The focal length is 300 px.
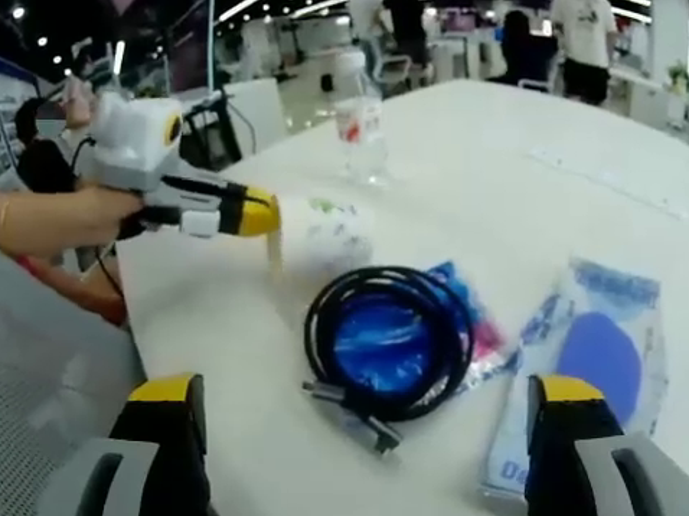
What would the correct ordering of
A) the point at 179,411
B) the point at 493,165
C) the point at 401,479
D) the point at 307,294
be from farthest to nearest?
the point at 493,165, the point at 307,294, the point at 401,479, the point at 179,411

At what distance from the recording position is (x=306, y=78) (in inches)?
162.45

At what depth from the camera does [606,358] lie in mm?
147

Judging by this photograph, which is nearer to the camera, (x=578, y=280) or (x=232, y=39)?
(x=578, y=280)

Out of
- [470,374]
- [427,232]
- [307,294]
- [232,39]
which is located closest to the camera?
[470,374]

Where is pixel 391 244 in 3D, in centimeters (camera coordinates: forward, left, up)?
(30.2, -4.7, 1.4)

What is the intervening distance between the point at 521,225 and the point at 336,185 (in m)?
0.247

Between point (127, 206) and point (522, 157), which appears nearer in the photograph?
point (127, 206)

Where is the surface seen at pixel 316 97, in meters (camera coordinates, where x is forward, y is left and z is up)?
(3.867, 0.422, 2.253)

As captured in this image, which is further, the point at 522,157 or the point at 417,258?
the point at 522,157

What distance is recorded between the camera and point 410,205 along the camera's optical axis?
0.350 m

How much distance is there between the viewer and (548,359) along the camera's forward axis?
0.172 metres

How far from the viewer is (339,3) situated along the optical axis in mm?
3455

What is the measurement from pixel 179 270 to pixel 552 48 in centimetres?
265.3

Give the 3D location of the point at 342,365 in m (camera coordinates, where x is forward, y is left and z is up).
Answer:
(0.177, 0.002, -0.065)

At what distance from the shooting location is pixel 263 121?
6.218ft

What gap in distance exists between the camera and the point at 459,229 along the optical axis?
30.1cm

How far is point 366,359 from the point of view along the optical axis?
0.624 ft

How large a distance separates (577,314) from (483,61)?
4211 mm

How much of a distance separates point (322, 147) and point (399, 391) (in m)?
0.477

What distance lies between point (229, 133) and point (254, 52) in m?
4.150

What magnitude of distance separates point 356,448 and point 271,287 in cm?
17.0

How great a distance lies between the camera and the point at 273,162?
53.1 centimetres
